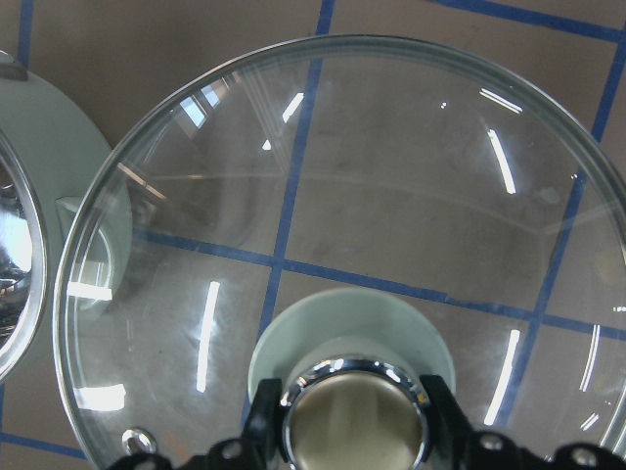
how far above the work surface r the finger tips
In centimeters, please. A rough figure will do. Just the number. 24
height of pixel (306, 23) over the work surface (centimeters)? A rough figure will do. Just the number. 0
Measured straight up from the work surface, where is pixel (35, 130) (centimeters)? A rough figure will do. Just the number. 10
